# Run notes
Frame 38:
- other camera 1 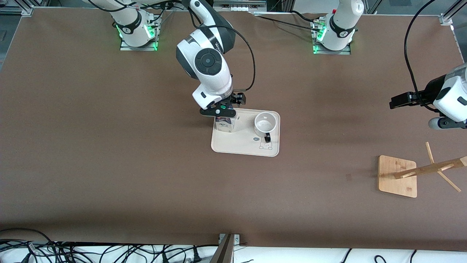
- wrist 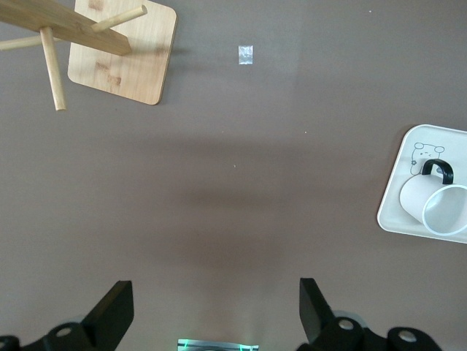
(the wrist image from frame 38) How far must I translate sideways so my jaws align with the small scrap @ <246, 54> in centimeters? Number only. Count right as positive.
+2.8
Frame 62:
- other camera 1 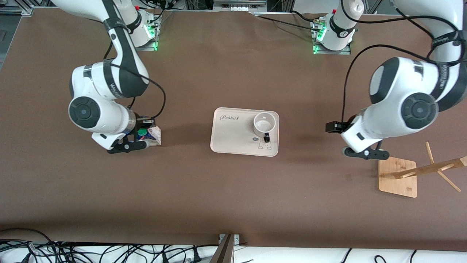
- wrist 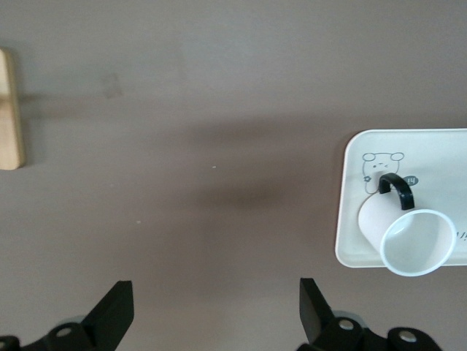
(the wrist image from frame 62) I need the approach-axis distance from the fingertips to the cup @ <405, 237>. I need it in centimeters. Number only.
26.4
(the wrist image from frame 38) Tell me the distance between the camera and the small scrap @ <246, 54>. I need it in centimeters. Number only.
48.5
